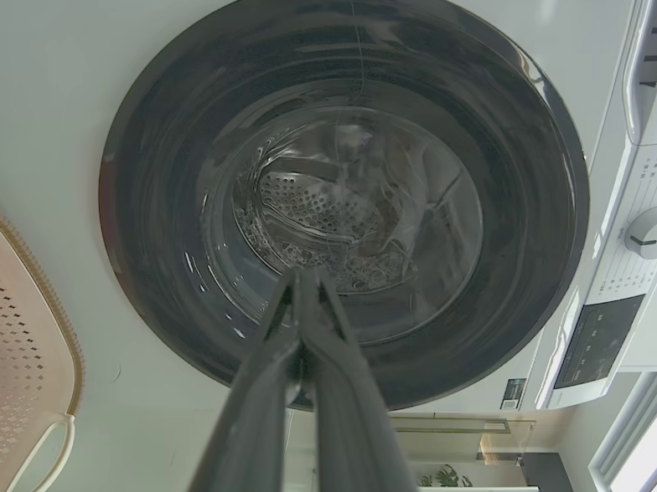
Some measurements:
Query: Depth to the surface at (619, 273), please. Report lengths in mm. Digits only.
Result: 502
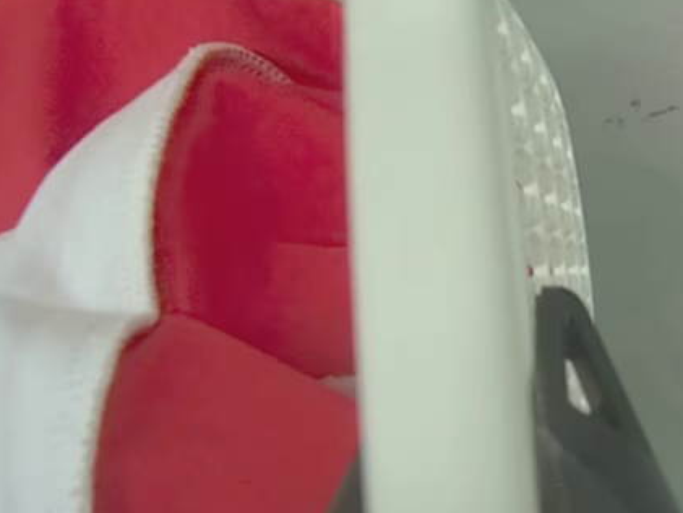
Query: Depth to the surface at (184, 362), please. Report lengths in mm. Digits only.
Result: 132
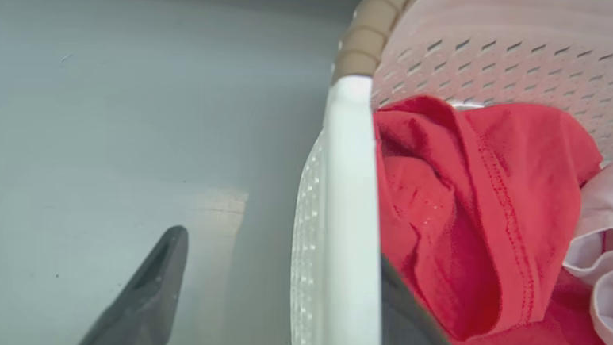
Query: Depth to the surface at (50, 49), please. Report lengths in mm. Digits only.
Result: 238
